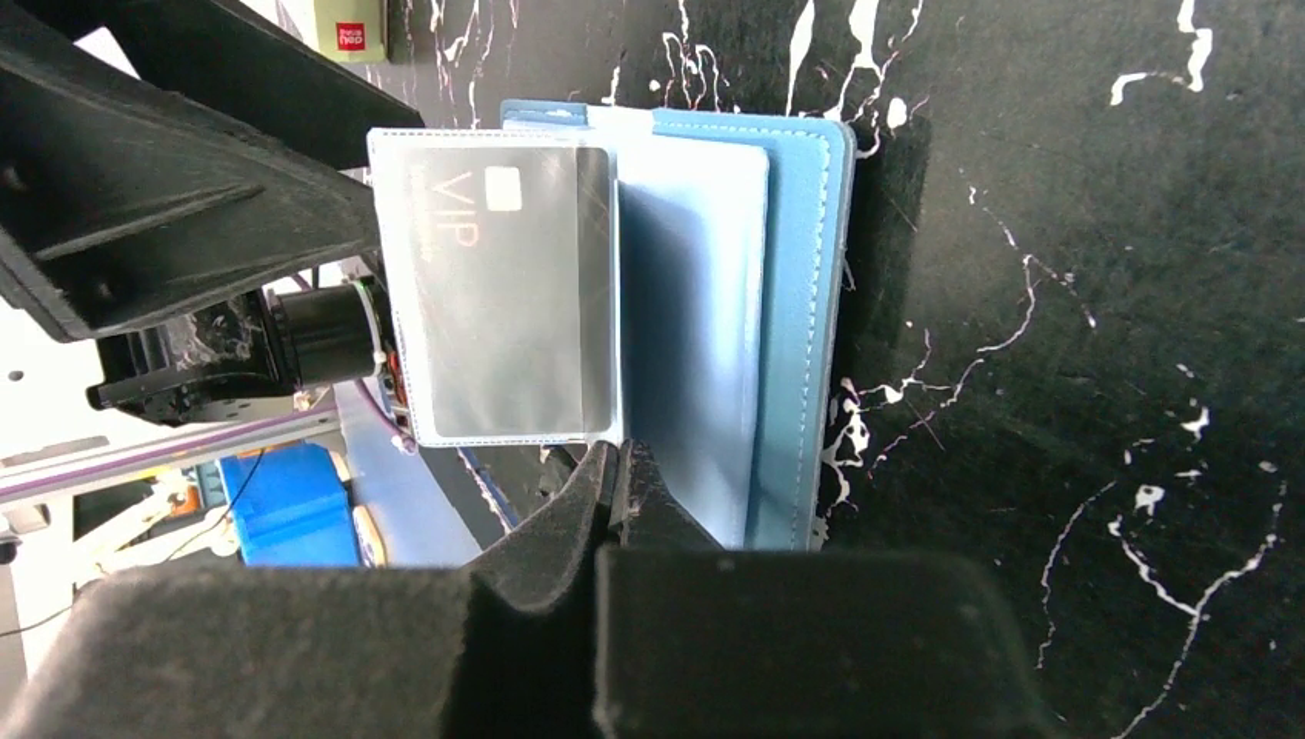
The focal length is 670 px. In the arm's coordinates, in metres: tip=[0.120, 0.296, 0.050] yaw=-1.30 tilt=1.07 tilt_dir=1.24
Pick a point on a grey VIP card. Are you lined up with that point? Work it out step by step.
Grey VIP card: pixel (499, 294)
Spot straight below the gripper: (704, 429)
Offset right in the image ≈ -0.020 m
Offset up in the image ≈ 0.035 m
Image right, in the arm's axes = (cos(yaw), sin(yaw)) = (cos(-1.30), sin(-1.30)) = (0.267, -0.964)
Image up, in the arm's axes = (-sin(yaw), cos(yaw)) = (0.964, 0.267)
Move = offset right × image right + offset up × image up = -0.020 × (0.267, -0.964) + 0.035 × (0.964, 0.267) = (0.028, 0.029) m
Target = tip + move = (0.120, 0.296) + (0.028, 0.029) = (0.148, 0.325) m
Distance to move = √(0.028² + 0.029²) = 0.040 m
Lined up (within 0.02 m)? 0.040 ≥ 0.02, so no
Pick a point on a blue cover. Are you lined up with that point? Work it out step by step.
Blue cover: pixel (802, 308)
Spot straight below the gripper: (704, 429)
Offset right in the image ≈ 0.026 m
Offset up in the image ≈ 0.035 m
Image right, in the arm's axes = (cos(yaw), sin(yaw)) = (cos(-1.30), sin(-1.30)) = (0.267, -0.964)
Image up, in the arm's axes = (-sin(yaw), cos(yaw)) = (0.964, 0.267)
Move = offset right × image right + offset up × image up = 0.026 × (0.267, -0.964) + 0.035 × (0.964, 0.267) = (0.041, -0.016) m
Target = tip + move = (0.120, 0.296) + (0.041, -0.016) = (0.161, 0.280) m
Distance to move = √(0.041² + (-0.016)²) = 0.044 m
Lined up (within 0.02 m)? 0.044 ≥ 0.02, so no
